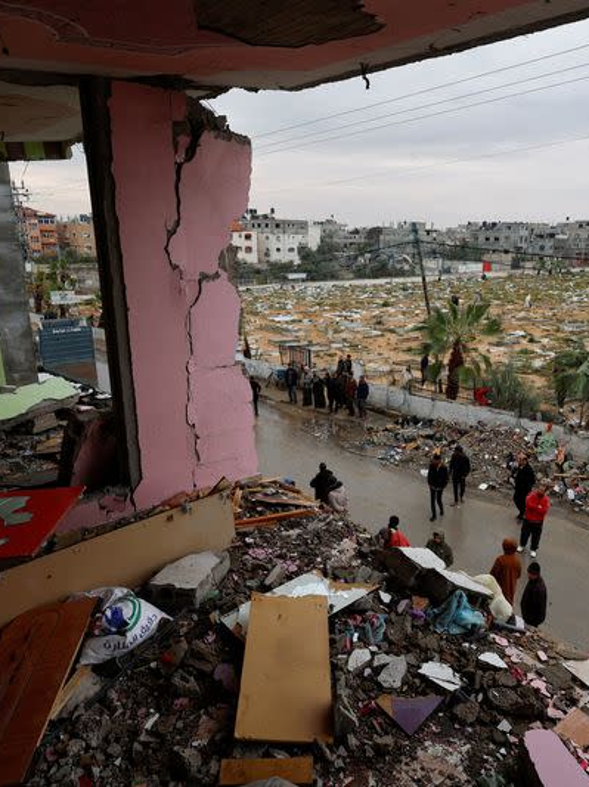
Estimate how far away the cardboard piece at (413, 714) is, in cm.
275.6
